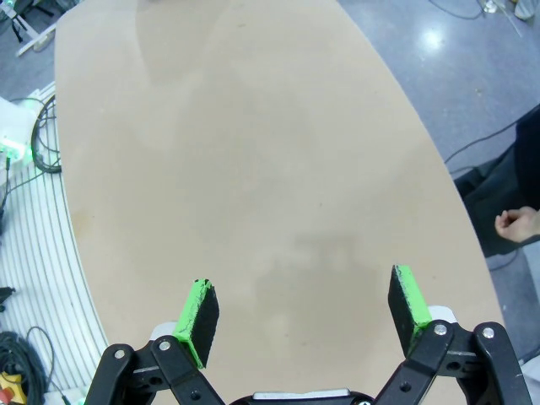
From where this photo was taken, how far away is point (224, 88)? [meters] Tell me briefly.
In camera coordinates, point (224, 88) has a depth of 0.473 meters.
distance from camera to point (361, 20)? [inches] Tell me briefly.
Looking through the camera, point (361, 20) is about 56.9 inches away.
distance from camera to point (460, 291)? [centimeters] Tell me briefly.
Point (460, 291) sits 40.3 centimeters from the camera.
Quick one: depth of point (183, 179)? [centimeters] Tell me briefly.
Measured from the camera, point (183, 179) is 45.0 centimeters away.
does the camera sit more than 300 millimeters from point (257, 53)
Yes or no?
yes
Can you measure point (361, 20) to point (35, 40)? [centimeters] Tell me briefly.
The actual distance between point (361, 20) and point (35, 40) is close to 187.9 centimeters.
